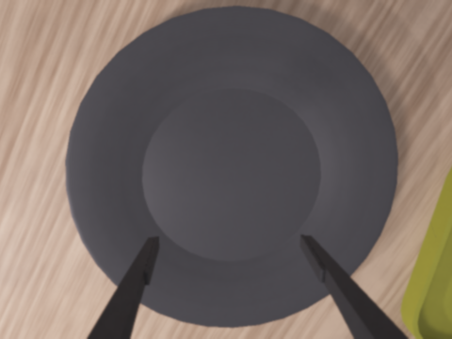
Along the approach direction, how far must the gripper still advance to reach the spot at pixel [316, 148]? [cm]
Approximately 9.8 centimetres.
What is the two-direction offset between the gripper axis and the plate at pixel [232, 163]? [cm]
Right by 0.8 centimetres / up by 1.1 centimetres.
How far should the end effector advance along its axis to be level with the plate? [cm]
Approximately 9.7 centimetres.
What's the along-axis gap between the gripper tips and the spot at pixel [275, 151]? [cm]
Approximately 9.7 centimetres.
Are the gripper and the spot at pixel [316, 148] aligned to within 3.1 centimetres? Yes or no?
No.
